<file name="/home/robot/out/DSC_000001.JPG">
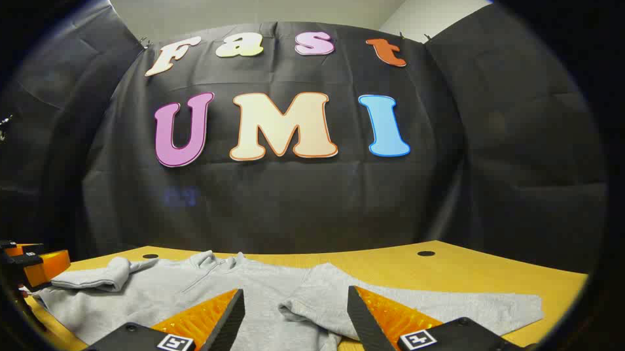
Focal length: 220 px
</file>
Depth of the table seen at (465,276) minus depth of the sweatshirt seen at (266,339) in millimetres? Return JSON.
{"value_mm": 159}
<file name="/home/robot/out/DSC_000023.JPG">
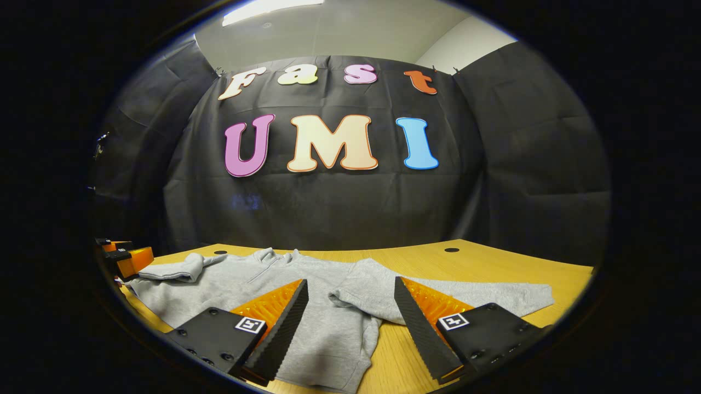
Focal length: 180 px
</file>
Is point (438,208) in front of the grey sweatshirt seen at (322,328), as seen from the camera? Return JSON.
{"value": false}
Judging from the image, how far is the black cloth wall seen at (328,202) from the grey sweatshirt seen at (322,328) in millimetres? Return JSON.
{"value_mm": 551}
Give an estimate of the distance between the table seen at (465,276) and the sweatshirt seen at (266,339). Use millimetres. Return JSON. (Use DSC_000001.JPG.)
{"value_mm": 444}
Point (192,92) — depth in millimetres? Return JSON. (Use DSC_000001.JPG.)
{"value_mm": 704}
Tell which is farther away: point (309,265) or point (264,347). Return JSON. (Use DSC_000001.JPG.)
{"value": "point (309,265)"}
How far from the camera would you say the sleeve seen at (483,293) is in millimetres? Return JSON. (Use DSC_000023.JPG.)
{"value_mm": 199}
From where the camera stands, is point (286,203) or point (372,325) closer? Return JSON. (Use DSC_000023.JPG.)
{"value": "point (372,325)"}
